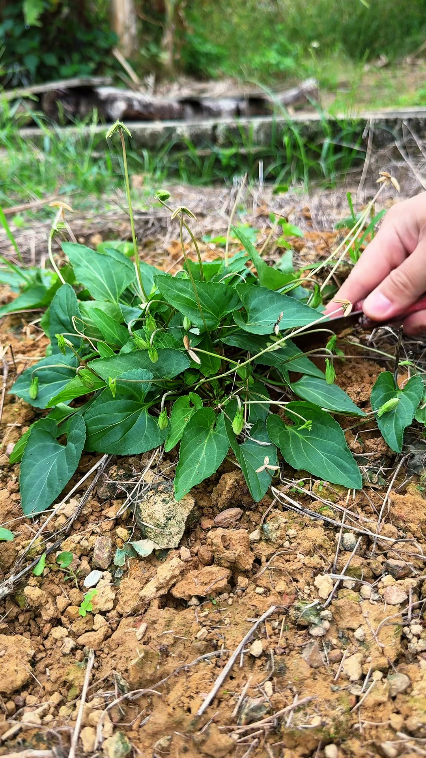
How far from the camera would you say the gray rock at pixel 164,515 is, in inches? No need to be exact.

~13 in

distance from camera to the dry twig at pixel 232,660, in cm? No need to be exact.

~28 cm

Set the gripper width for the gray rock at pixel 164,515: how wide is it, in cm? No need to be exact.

~4 cm

